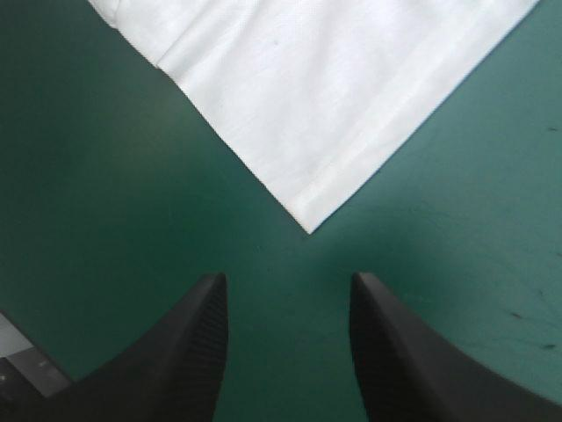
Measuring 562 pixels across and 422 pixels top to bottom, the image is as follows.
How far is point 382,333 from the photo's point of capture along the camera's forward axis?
8.9 centimetres

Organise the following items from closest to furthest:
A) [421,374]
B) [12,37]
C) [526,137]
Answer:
[421,374] → [526,137] → [12,37]

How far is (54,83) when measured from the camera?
0.28 metres

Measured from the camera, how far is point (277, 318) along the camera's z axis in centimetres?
23.1

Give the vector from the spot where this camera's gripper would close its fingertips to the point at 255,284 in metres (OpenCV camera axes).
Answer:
(-0.015, 0.019, 0.115)

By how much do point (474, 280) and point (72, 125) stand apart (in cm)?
24.4

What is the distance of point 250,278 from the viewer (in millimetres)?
237

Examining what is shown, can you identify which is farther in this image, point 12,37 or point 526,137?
point 12,37

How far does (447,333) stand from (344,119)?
0.12m

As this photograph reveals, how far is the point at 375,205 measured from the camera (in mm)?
225

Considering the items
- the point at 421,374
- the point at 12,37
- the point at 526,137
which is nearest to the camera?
the point at 421,374

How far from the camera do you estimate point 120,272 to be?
25.6 centimetres

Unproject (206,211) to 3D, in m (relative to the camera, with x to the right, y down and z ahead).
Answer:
(-0.041, 0.012, 0.245)

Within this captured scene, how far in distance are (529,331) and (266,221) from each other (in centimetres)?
13.6

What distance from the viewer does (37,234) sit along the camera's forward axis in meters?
0.27

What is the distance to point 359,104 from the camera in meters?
0.23

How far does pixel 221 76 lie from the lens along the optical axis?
24.6cm

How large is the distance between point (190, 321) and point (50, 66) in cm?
24.8

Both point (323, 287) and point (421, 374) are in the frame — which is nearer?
point (421, 374)

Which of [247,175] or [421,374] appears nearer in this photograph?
[421,374]

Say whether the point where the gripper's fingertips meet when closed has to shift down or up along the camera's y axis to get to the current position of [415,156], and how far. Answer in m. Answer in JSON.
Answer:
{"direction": "up", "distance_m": 0.049}

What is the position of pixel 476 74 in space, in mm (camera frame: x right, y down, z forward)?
(95, -56, 212)

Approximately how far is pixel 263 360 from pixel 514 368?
12.1 cm

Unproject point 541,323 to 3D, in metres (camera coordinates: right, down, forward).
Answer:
(0.119, 0.061, 0.199)

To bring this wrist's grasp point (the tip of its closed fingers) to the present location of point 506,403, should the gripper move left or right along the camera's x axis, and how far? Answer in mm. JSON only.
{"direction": "right", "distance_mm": 31}

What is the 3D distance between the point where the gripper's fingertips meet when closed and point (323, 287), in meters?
0.11

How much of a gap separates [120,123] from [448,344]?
23.1cm
